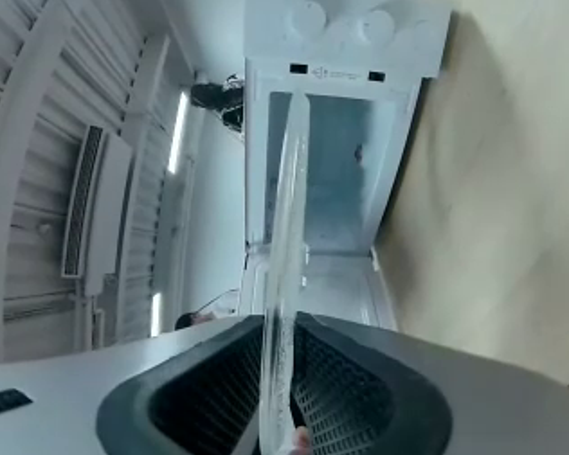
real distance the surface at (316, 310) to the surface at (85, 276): 262 centimeters
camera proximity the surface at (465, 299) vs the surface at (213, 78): the surface at (465, 299)
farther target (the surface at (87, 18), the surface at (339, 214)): the surface at (87, 18)
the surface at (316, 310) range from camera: 43 centimeters
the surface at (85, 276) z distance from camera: 221 centimeters
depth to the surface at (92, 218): 222 centimeters
